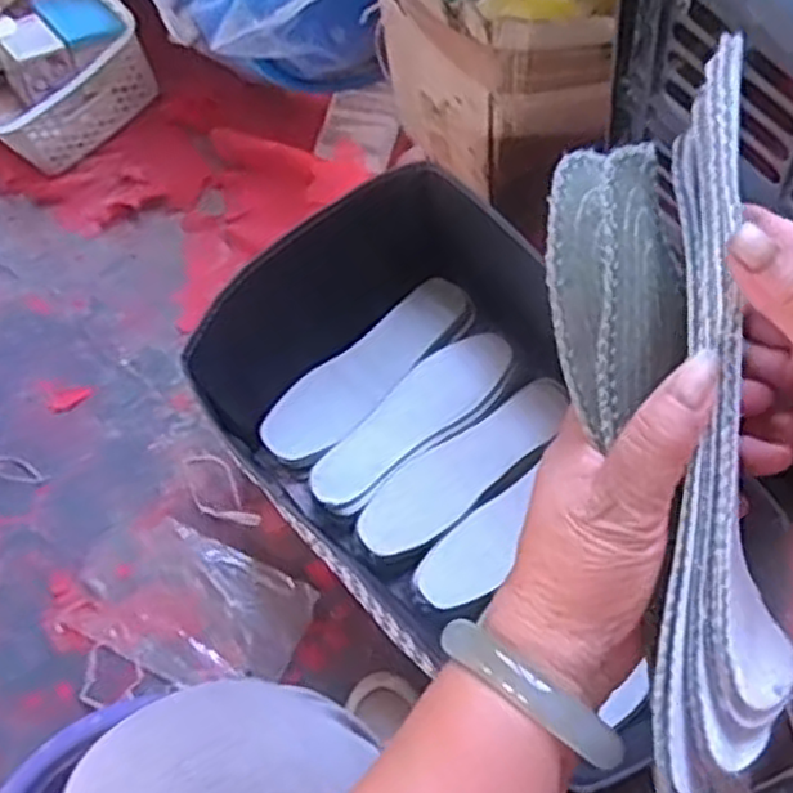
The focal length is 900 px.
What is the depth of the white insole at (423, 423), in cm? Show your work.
Endpoints: (313, 495), (508, 345)
True size ≈ 22.7 cm
Size in pixels = sqrt((508 - 313)^2 + (495 - 345)^2) = 246 px
Distance from the camera = focal length * true size / size in pixels = 900 * 22.7 / 246 = 83.0 cm
